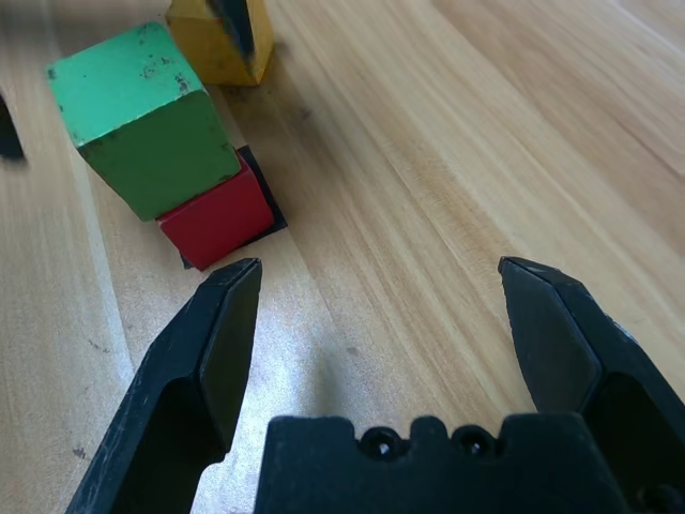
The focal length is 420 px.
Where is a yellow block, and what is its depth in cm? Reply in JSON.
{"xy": [230, 58], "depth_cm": 22.5}
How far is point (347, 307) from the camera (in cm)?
17.2
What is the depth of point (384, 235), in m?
0.187
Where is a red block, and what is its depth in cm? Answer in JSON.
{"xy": [221, 218], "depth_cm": 17.0}
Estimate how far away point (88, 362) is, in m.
0.167
